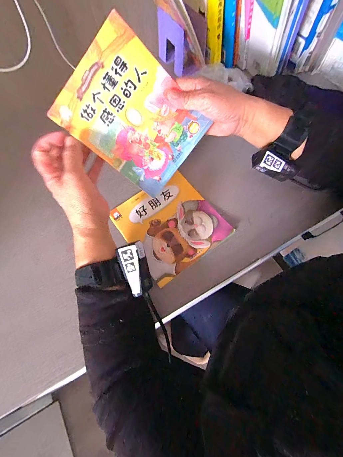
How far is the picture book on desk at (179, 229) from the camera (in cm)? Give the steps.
Opposite edges: (152, 277), (226, 220)
Actual span ≈ 16.8 cm
Apparent span = √((226 - 152)² + (277 - 220)²) = 93 px
Focal length ≈ 220 px
Distance from the camera = focal length · actual span / apparent span = 220 · 16.8 / 93 = 39.7 cm
